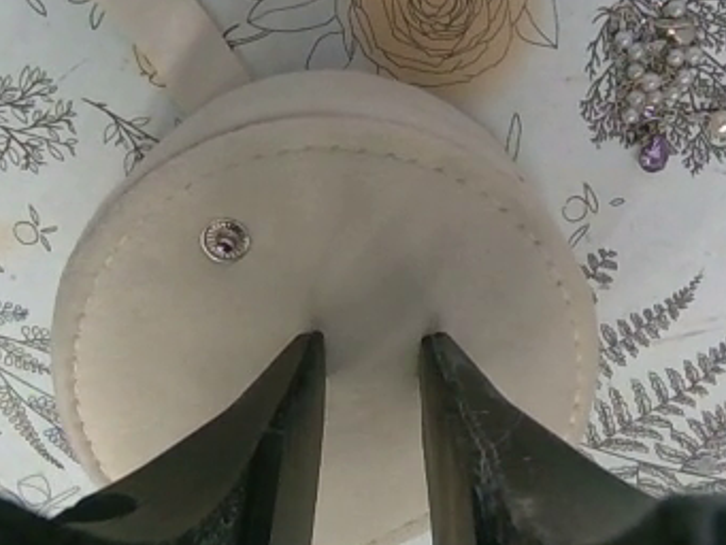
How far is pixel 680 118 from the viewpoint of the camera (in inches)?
7.23

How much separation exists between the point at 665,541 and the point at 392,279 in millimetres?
113

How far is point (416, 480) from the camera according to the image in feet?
0.535

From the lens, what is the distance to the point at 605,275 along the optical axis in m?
0.198

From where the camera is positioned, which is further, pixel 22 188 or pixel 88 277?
pixel 22 188

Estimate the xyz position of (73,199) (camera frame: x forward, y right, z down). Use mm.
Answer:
(195, -67, -17)

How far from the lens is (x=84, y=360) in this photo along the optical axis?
0.154m

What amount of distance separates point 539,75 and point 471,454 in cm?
11.4

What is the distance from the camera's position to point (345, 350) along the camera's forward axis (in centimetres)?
15.1

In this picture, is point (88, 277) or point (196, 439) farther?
point (88, 277)

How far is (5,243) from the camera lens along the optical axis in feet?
0.653

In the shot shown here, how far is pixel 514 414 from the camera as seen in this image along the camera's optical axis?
103mm

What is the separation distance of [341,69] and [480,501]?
4.92 inches

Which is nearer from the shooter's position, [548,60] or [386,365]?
[386,365]

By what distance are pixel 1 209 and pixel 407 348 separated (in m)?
0.107

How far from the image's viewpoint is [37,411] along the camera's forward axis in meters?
0.215

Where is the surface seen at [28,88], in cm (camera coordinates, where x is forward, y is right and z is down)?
(18.5, -7.5, -4.1)

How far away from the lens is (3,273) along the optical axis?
0.662ft

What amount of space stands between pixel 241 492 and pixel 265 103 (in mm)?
81

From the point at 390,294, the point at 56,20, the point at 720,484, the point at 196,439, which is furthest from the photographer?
the point at 720,484

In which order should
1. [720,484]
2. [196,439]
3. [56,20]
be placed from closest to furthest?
[196,439] → [56,20] → [720,484]

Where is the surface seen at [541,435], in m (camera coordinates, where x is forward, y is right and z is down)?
(0.095, 0.020, 0.019)

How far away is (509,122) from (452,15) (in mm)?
27
